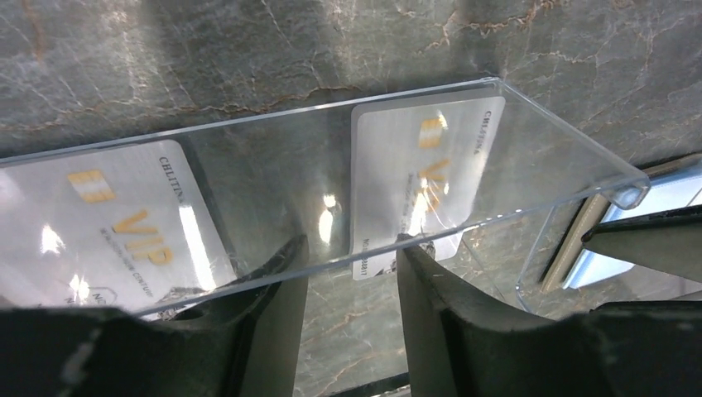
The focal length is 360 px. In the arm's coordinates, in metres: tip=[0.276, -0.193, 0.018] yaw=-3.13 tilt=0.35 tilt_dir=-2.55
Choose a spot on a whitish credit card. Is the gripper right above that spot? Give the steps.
Whitish credit card: pixel (110, 241)
Where the gripper would land: (351, 244)
Gap right in the picture ≈ -0.083 m
Gap up in the picture ≈ 0.024 m
Picture right, in the arm's axes = (cos(yaw), sin(yaw)) = (cos(-3.13), sin(-3.13)) = (-1.000, -0.012)
Picture up, in the arm's axes = (-sin(yaw), cos(yaw)) = (0.012, -1.000)
Move = gap right * picture right + gap up * picture up = -0.083 * (-1.000, -0.012) + 0.024 * (0.012, -1.000) = (0.083, -0.023) m
Goal = tip + move = (0.276, -0.193) + (0.083, -0.023) = (0.359, -0.216) m
Distance to move = sqrt(0.083^2 + (-0.023)^2) = 0.086 m
Lined up (within 0.02 m)? 0.086 >= 0.02, so no
